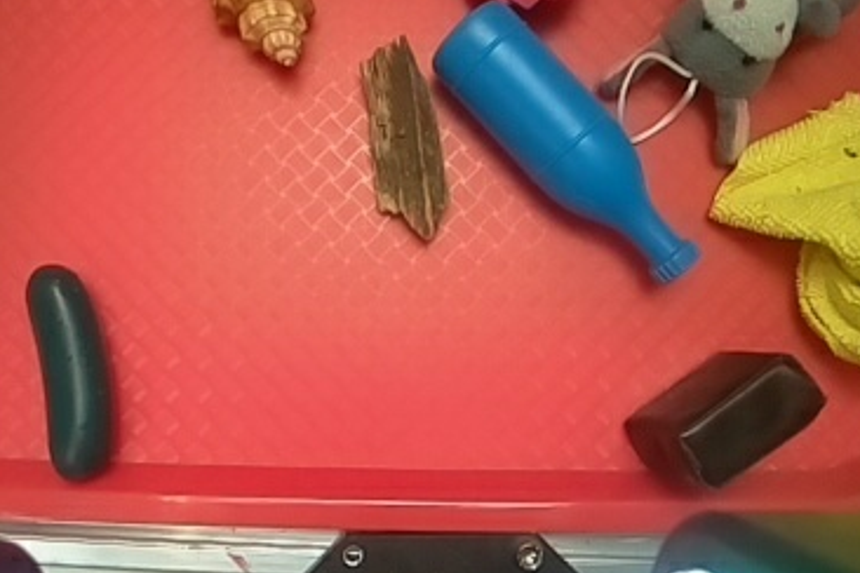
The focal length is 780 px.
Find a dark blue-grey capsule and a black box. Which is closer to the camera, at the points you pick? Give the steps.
Dark blue-grey capsule: pixel (69, 369), depth ≈ 26.1 cm
Black box: pixel (722, 414), depth ≈ 23.2 cm
Depths: 23.2 < 26.1
Closer to the camera: black box
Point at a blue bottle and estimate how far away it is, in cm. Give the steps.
Location: (562, 142)
Edges: (457, 25), (687, 270)
Size in pixels = √((687 - 457)² + (270 - 25)²) = 336 px
Physical size ≈ 11.2 cm
Distance from the camera = focal length · physical size / size in pixels = 780 · 11.2 / 336 = 26.0 cm
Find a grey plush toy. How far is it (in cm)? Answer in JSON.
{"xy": [738, 22], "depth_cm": 24.7}
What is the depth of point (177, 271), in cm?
28.6
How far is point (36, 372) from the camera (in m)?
0.285
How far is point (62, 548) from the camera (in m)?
0.281
